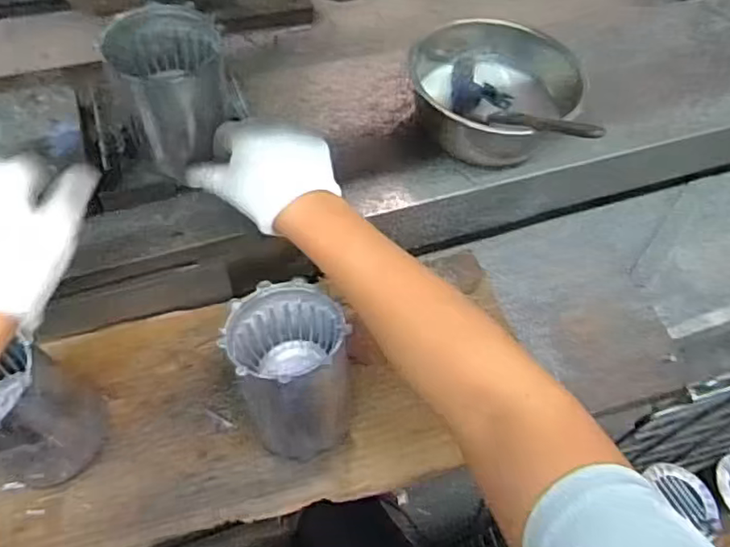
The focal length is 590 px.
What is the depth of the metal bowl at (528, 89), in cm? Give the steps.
Edge pixels: (410, 84), (586, 85)
Actual size ≈ 19.6 cm
Apparent size = √((586 - 410)² + (85 - 84)²) = 176 px
Depth = focal length × actual size / apparent size = 590 × 19.6 / 176 = 65.7 cm
